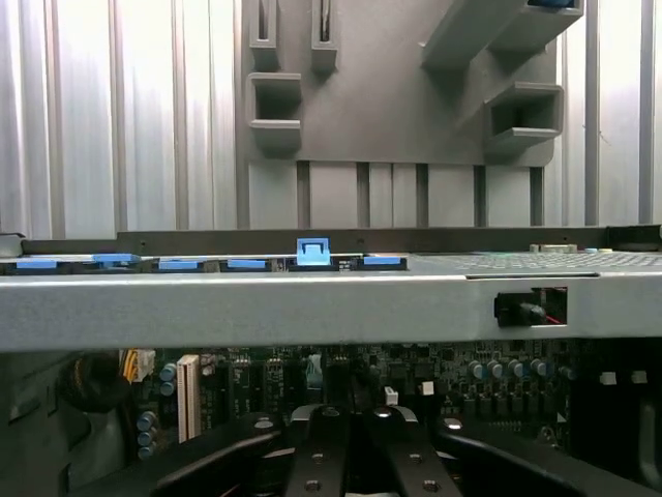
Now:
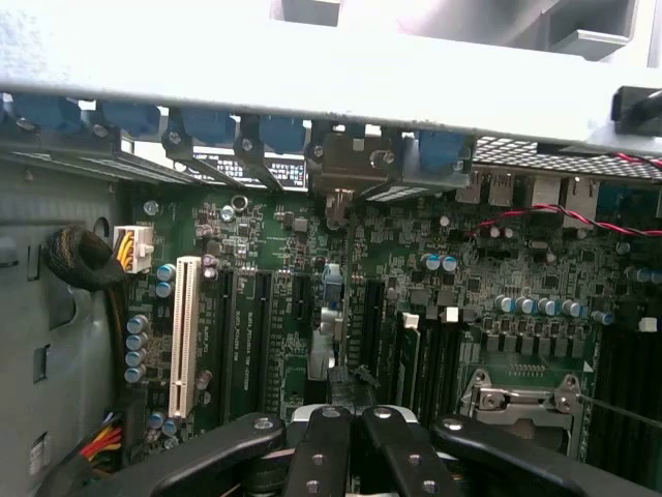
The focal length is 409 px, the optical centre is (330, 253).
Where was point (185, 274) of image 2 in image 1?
[185, 375]
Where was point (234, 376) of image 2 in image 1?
hidden
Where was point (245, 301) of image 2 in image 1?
[242, 390]
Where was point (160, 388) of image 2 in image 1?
hidden
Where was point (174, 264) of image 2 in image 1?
[175, 365]
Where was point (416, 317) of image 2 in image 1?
[395, 394]
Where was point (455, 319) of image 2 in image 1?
[431, 392]
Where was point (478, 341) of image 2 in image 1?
[457, 404]
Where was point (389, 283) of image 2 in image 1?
[370, 361]
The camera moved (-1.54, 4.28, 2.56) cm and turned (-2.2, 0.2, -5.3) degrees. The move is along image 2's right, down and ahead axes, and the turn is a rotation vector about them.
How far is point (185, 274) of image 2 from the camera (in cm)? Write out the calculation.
Same point in image 1: (185, 375)
Lens distortion: small
With the camera's turn undone = (185, 375) rotated by (2.2, -0.2, 5.3) degrees = (175, 344)
Shift in y = 344 - 274 = 70 px
Pixels from centre = 344 - 253 = 91 px
Depth = (focal length · move down - pixels from centre · move ahead) / shift = (409 · 4.28 - 91 · 2.56) / 70 = (1750.52 - 232.96) / 70 = 1517.56 / 70 = 21.7 cm
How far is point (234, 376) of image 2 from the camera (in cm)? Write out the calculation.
Same point in image 1: hidden, so can't triangulate
Depth ≈ 23.0 cm
